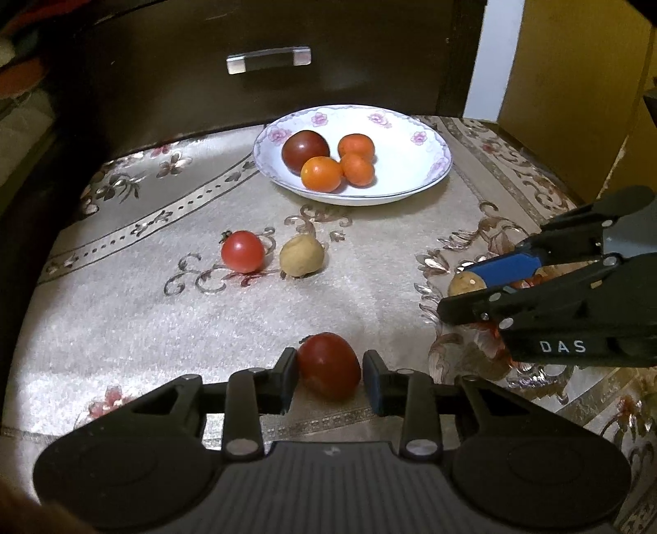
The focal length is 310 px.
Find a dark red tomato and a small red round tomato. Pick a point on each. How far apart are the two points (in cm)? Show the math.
Dark red tomato: at (329, 368), depth ≈ 13.6 cm
Small red round tomato: at (242, 251), depth ≈ 19.4 cm
Offset across the image ≈ 8.3 cm
Depth offset = 19.4 − 13.6 = 5.8 cm
Total distance = √(offset across the image² + depth offset²) = √(8.3² + 5.8²) = 10.1 cm
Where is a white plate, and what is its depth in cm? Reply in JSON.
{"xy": [414, 158], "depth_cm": 28.2}
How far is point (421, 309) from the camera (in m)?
0.19
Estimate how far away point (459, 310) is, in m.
0.17
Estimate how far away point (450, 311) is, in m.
0.17
